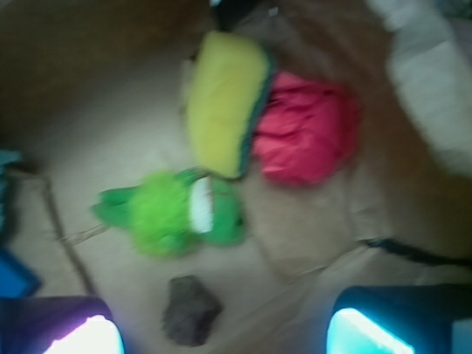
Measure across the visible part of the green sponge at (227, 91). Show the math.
Real size ≈ 6.3 cm
Opposite edges: (203, 169), (245, 37)
Size in the image = √((245 − 203)² + (169 − 37)²) = 139 px
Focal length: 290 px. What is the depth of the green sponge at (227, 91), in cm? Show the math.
Distance = focal length × real size ÷ size in the image = 290 × 6.3 ÷ 139 = 13.1 cm
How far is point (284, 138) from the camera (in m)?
0.137
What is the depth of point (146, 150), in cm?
17.5
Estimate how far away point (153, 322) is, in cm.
17.0
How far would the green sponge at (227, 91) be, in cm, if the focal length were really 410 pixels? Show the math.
Distance = focal length × real size ÷ size in the image = 410 × 6.3 ÷ 139 = 18.6 cm
